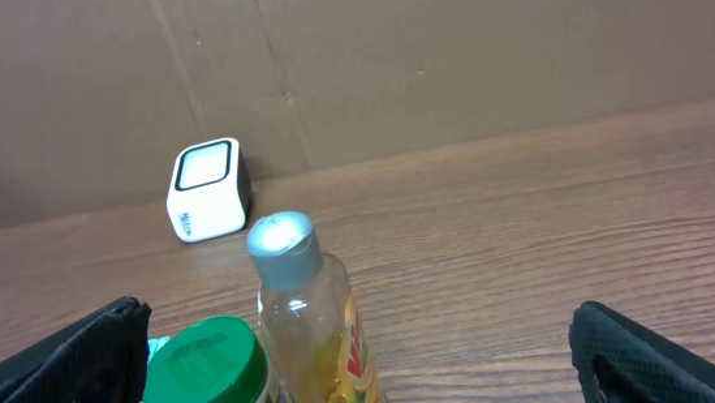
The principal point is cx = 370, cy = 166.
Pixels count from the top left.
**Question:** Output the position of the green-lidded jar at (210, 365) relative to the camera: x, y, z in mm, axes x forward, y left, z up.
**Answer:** (234, 89, -111)

